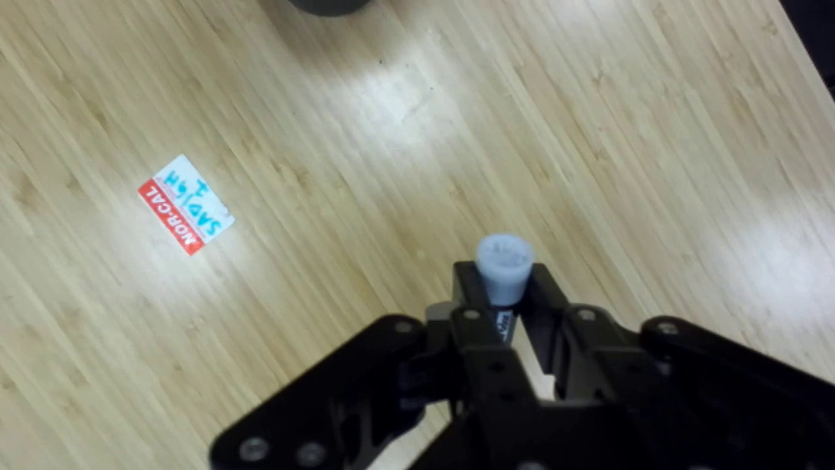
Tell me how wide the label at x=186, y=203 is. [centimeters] about 5.1 centimeters
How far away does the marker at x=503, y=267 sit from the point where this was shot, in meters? about 0.157 meters
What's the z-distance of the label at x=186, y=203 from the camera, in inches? about 11.4 inches
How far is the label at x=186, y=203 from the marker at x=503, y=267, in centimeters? about 21.7 centimeters
